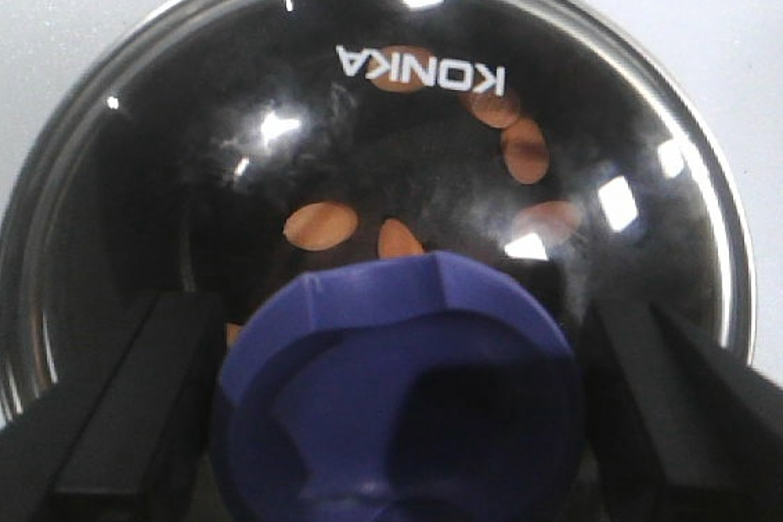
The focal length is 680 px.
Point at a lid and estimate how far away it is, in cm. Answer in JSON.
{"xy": [334, 108], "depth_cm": 19.6}
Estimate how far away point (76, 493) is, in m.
0.069
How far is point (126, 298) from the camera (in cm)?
18.0
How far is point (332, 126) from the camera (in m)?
0.198
